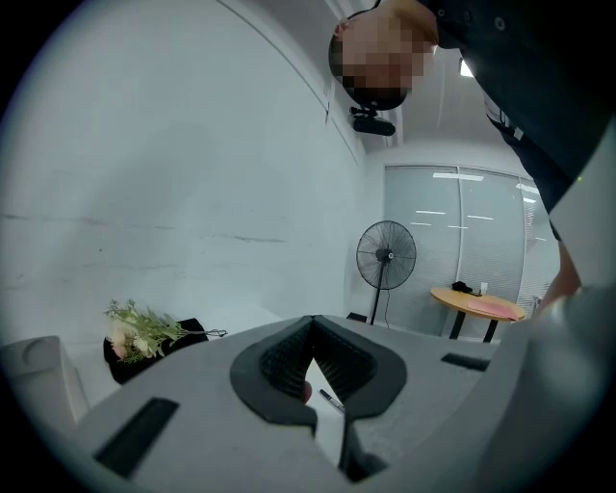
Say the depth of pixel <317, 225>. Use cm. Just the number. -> 99
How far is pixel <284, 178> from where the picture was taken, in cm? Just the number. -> 68
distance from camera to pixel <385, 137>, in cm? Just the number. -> 178
